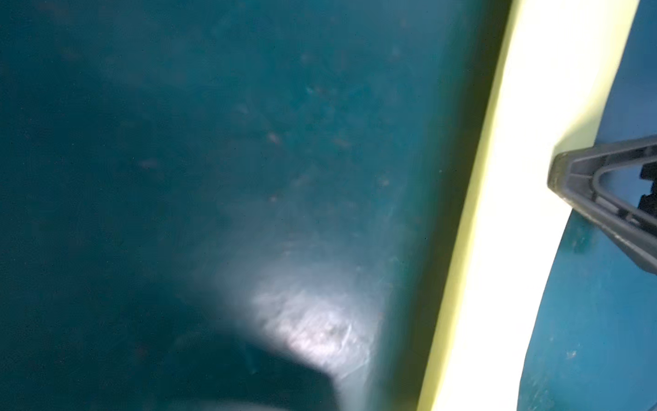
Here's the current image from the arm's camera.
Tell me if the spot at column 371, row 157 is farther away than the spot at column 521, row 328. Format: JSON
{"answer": false}
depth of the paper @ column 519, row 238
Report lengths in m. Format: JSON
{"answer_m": 0.124}
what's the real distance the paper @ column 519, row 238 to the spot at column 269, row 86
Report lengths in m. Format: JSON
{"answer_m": 0.113}
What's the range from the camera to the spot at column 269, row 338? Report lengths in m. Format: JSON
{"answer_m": 0.082}
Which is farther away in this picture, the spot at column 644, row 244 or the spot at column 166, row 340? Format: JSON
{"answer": "spot at column 644, row 244"}
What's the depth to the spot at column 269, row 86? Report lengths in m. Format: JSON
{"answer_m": 0.077}
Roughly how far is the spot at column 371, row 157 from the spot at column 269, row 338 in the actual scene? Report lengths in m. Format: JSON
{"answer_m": 0.055}
